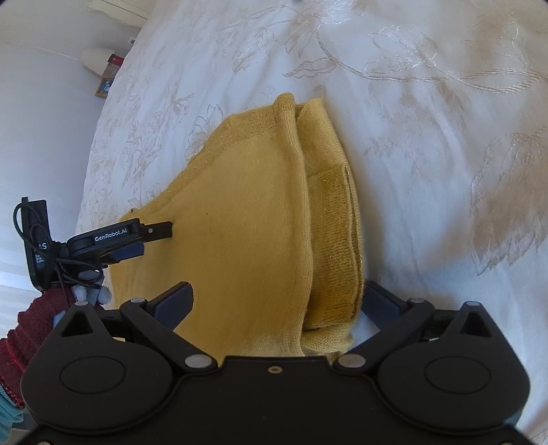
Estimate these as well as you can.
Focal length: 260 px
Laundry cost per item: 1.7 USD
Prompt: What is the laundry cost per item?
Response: 1.7 USD per item

Prompt: Distance, the embroidered white bedspread near [448, 136] to the garment near [246, 213]?
Response: 13 centimetres

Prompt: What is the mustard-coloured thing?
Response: It is a piece of cloth, possibly a garment, that looks partly folded.

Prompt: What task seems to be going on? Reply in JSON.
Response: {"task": "folding a cloth"}

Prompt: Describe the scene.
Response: A mustard-yellow cloth lies partly folded on a pale, embroidered bed cover. Black gripper fingers are at the bottom of the view, and another black device with a cable is at the left, next to a dark red sleeve.

Prompt: When you look at this picture and think about how far things are from the camera, which would you say is nearer, the garment near [246, 213] or the embroidered white bedspread near [448, 136]?
Response: The embroidered white bedspread

